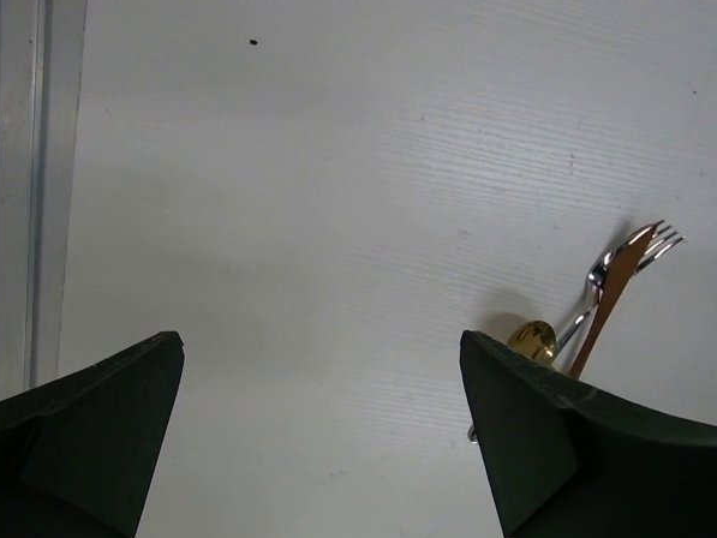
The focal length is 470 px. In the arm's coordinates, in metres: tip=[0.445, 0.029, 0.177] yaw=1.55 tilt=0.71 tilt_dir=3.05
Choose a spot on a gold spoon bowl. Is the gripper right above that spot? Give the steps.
Gold spoon bowl: at (533, 340)
Where the gripper would land: (313, 271)
Gap right in the picture ≈ 0.140 m
Gap up in the picture ≈ -0.043 m
Picture right, in the arm's axes = (cos(yaw), sin(yaw)) = (cos(1.55), sin(1.55)) = (0.021, 1.000)
Picture up, in the arm's axes = (-sin(yaw), cos(yaw)) = (-1.000, 0.021)
Move = gap right · picture right + gap up · picture up = 0.140 · (0.021, 1.000) + (-0.043) · (-1.000, 0.021) = (0.046, 0.139) m
Goal = tip + move = (0.445, 0.029) + (0.046, 0.139) = (0.491, 0.168) m
Distance to move = √(0.046² + 0.139²) = 0.146 m
Lined up (within 0.02 m)? 0.146 ≥ 0.02, so no
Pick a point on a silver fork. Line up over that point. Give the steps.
Silver fork: at (598, 278)
Where the gripper would land: (313, 271)
Gap right in the picture ≈ 0.192 m
Gap up in the picture ≈ -0.007 m
Picture right, in the arm's axes = (cos(yaw), sin(yaw)) = (cos(1.55), sin(1.55)) = (0.021, 1.000)
Picture up, in the arm's axes = (-sin(yaw), cos(yaw)) = (-1.000, 0.021)
Move = gap right · picture right + gap up · picture up = 0.192 · (0.021, 1.000) + (-0.007) · (-1.000, 0.021) = (0.011, 0.192) m
Goal = tip + move = (0.445, 0.029) + (0.011, 0.192) = (0.456, 0.221) m
Distance to move = √(0.011² + 0.192²) = 0.192 m
Lined up already (within 0.02 m)? 0.192 ≥ 0.02, so no
